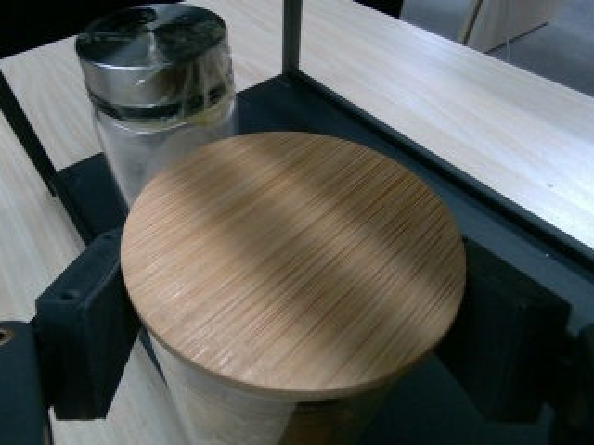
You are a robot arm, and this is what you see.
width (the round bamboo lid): 0.06 m
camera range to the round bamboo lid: 0.07 m
